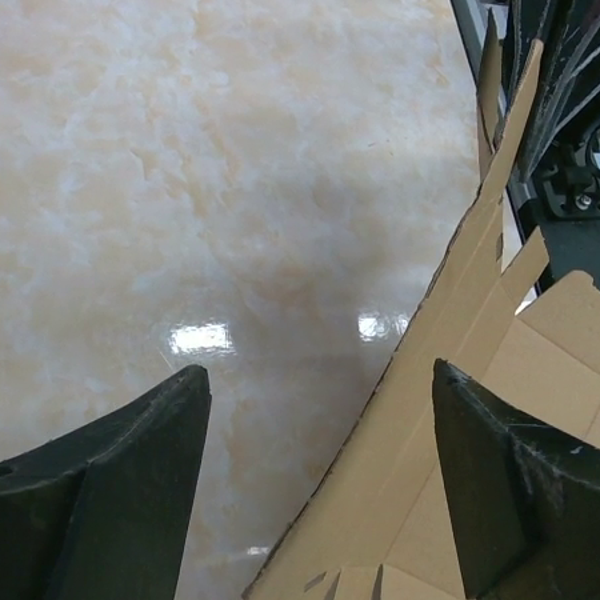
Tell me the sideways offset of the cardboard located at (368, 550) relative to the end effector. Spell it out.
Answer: right three centimetres
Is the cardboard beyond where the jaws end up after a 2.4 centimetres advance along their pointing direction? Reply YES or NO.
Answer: NO
